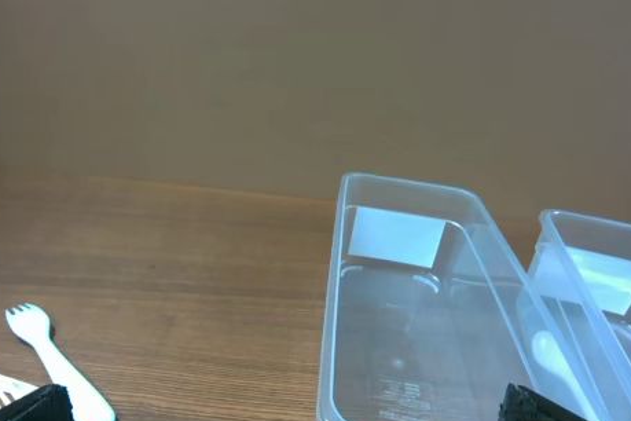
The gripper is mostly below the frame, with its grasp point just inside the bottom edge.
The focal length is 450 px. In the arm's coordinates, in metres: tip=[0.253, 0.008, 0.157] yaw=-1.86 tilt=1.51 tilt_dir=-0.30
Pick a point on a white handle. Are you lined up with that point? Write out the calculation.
White handle: at (92, 412)
Going straight down, the gripper lands: below the image
Error right in the image ~ -0.106 m
Error up in the image ~ 0.127 m
Image right, in the arm's axes = (cos(yaw), sin(yaw)) = (cos(-1.86), sin(-1.86)) = (-0.285, -0.958)
Image up, in the arm's axes = (-sin(yaw), cos(yaw)) = (0.958, -0.285)
Move = error right * image right + error up * image up = -0.106 * (-0.285, -0.958) + 0.127 * (0.958, -0.285) = (0.152, 0.065) m
Goal = tip + move = (0.253, 0.008) + (0.152, 0.065) = (0.405, 0.073) m
Distance to move = sqrt(0.152**2 + 0.065**2) = 0.165 m
Lined up (within 0.02 m)? 0.165 >= 0.02, so no
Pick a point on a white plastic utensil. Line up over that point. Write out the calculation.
White plastic utensil: at (29, 322)
Going straight down, the gripper lands: below the image
Error right in the image ~ -0.184 m
Error up in the image ~ 0.206 m
Image right, in the arm's axes = (cos(yaw), sin(yaw)) = (cos(-1.86), sin(-1.86)) = (-0.285, -0.958)
Image up, in the arm's axes = (-sin(yaw), cos(yaw)) = (0.958, -0.285)
Move = error right * image right + error up * image up = -0.184 * (-0.285, -0.958) + 0.206 * (0.958, -0.285) = (0.250, 0.118) m
Goal = tip + move = (0.253, 0.008) + (0.250, 0.118) = (0.503, 0.126) m
Distance to move = sqrt(0.250**2 + 0.118**2) = 0.276 m
Lined up before the move (within 0.02 m)? 0.276 >= 0.02, so no
